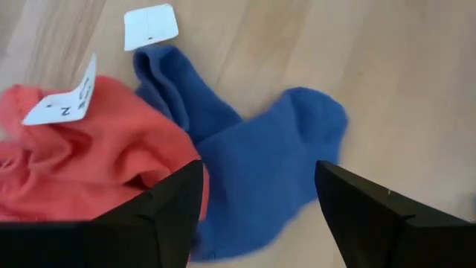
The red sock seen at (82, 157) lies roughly 0.103 meters from the fingertips.
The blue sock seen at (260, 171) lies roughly 0.066 meters from the fingertips.
